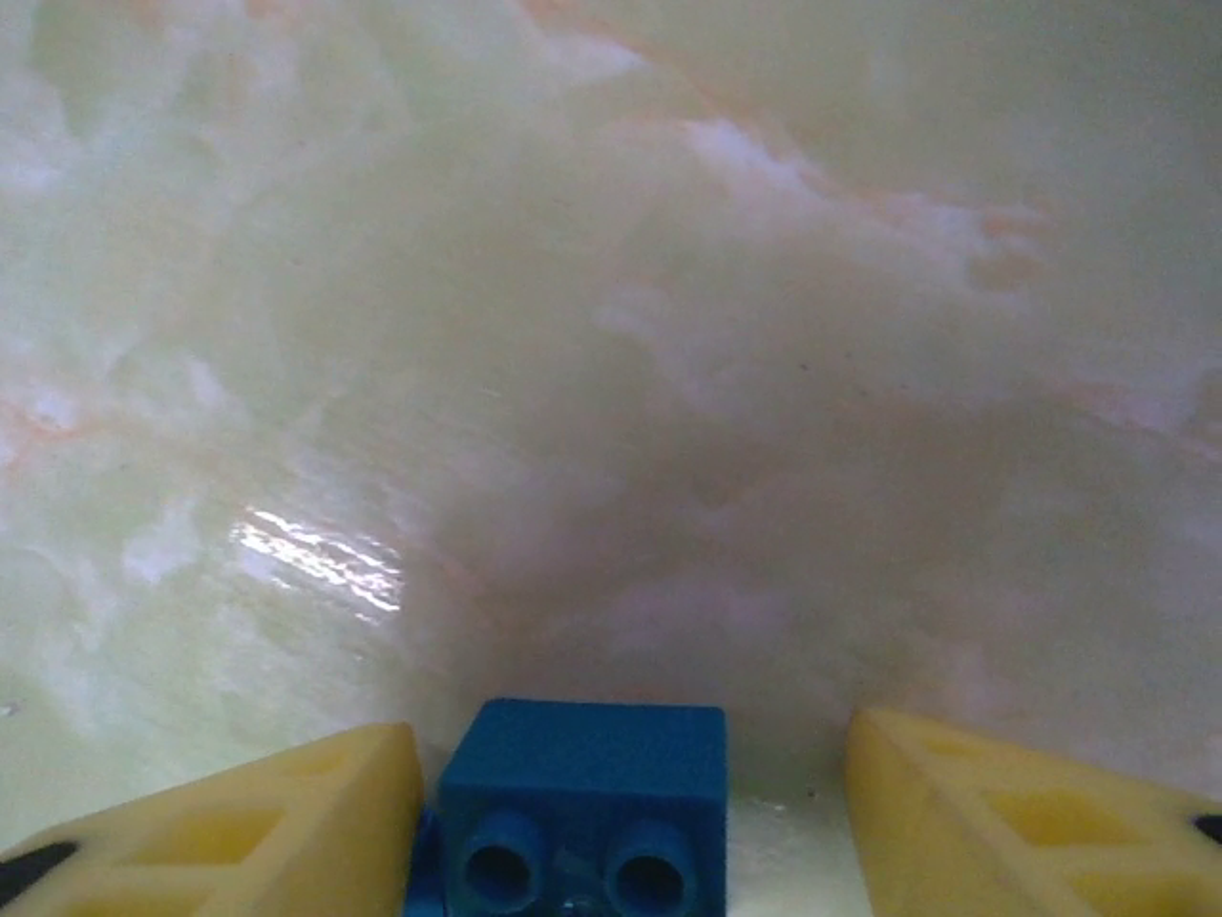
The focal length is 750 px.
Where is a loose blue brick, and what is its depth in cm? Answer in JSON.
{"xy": [583, 803], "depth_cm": 7.9}
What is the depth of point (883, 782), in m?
0.081
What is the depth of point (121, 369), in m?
0.099
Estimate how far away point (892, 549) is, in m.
0.089
